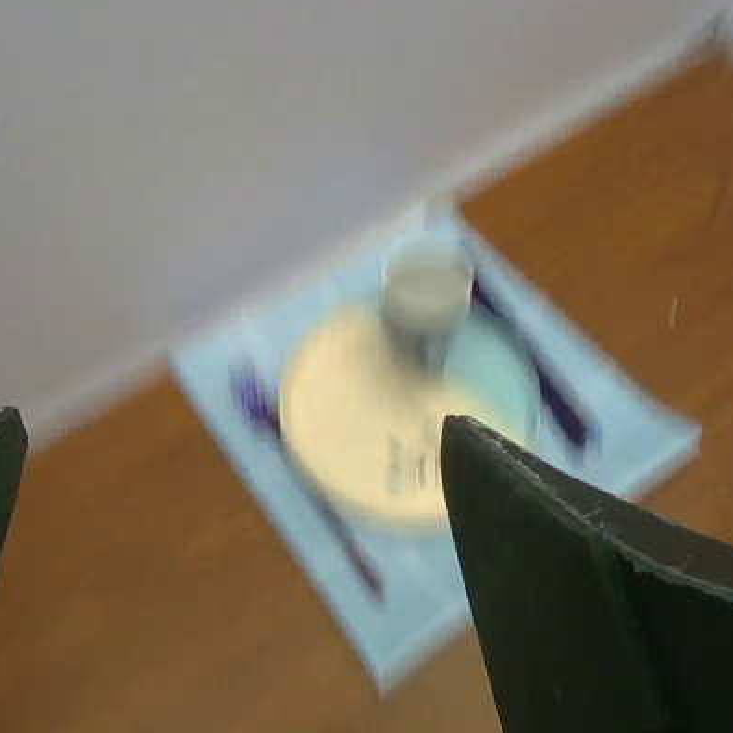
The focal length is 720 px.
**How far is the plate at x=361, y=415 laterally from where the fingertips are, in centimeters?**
For the plate at x=361, y=415: 8.2cm to the right.

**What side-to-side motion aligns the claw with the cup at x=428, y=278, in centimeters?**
That's 12.9cm to the right.

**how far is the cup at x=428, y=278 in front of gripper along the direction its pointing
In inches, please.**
Looks like 11.7in.

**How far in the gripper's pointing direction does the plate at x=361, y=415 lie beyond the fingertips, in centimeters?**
23.4cm along the approach axis.

